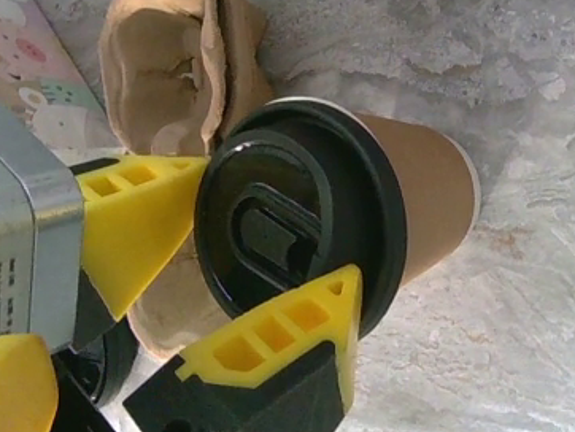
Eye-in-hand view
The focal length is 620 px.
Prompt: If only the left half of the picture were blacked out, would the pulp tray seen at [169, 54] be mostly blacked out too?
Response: yes

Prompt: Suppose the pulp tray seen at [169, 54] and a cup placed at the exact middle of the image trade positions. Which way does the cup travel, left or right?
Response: left

